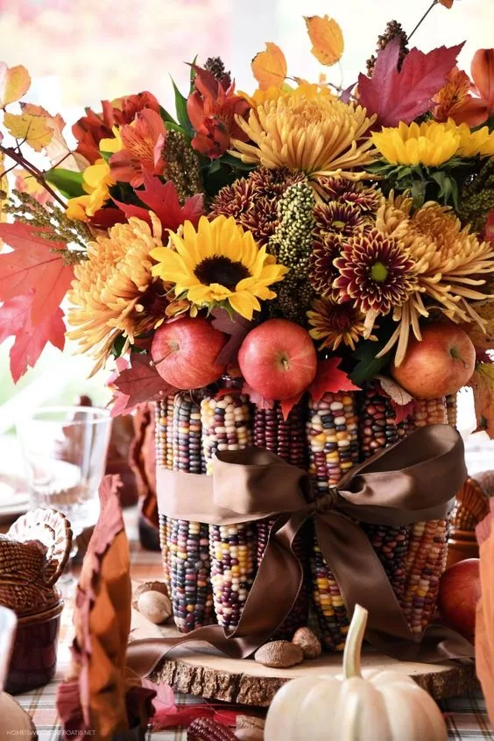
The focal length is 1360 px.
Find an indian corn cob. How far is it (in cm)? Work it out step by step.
Pixel: (324, 477)
Edges: (328, 647), (333, 393)
Apparent span = √((333 - 328)² + (647 - 393)²) = 254 px
Actual span ≈ 22.5 cm
Depth = focal length · actual span / apparent span = 1360 · 22.5 / 254 = 120.5 cm
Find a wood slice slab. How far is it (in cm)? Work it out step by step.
Pixel: (265, 680)
Edges: (131, 638), (476, 680)
Apparent span = √((476 - 131)² + (680 - 638)²) = 348 px
Actual span ≈ 30.1 cm
Depth = focal length · actual span / apparent span = 1360 · 30.1 / 348 = 117.6 cm
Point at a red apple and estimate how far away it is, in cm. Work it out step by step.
Pixel: (278, 359)
Edges: (269, 319), (287, 398)
Apparent span = √((287 - 269)² + (398 - 319)²) = 81 px
Actual span ≈ 6.8 cm
Depth = focal length · actual span / apparent span = 1360 · 6.8 / 81 = 114.2 cm
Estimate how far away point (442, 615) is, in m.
1.277
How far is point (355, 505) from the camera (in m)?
1.196
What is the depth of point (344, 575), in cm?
118.9
